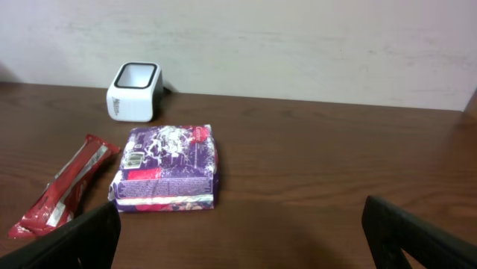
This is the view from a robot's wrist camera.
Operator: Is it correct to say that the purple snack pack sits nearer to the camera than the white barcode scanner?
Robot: Yes.
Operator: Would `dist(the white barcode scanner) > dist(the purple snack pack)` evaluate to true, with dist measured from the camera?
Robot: Yes.
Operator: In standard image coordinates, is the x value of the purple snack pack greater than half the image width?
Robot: No.
